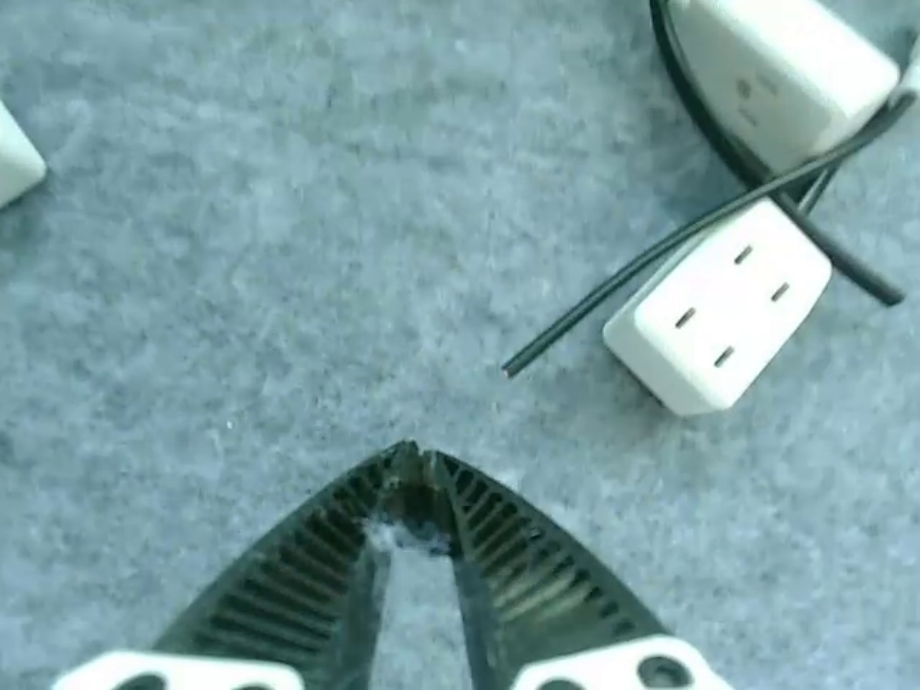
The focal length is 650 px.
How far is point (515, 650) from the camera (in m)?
0.08
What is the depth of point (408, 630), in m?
0.15
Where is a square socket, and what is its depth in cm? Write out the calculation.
Location: (719, 308)
Edge pixels: (646, 385), (801, 230)
Apparent size = sqrt((801 - 646)^2 + (385 - 230)^2) = 219 px
Physical size: about 5.3 cm
Depth = focal length * physical size / apparent size = 650 * 5.3 / 219 = 15.7 cm
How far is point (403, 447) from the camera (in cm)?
12.4
